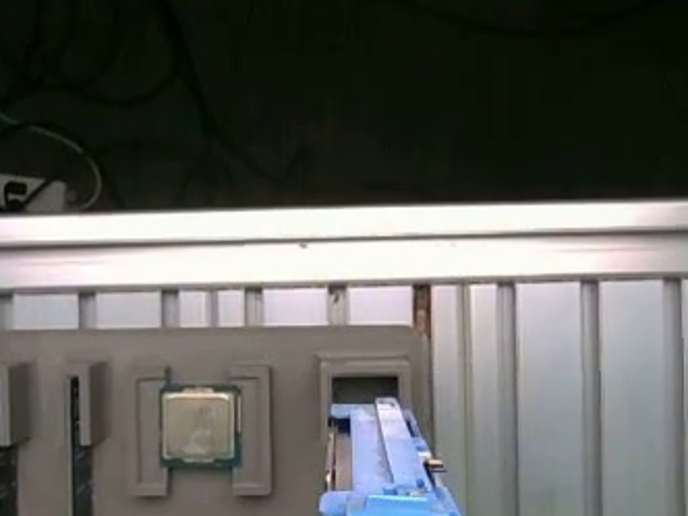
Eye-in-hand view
[request] The grey parts tray near (293, 500) — depth?
[reply] 38cm.
[request] Which of the two, the spot at pixel (158, 7) or the disk near (390, 481), is further from the camera?
[reply] The spot at pixel (158, 7).
[request] In this picture, how far from the camera is the processor near (199, 430)?
[reply] 37cm.
[request] Is the spot at pixel (622, 367) less than 20cm away from where the picture was taken?
[reply] Nope.
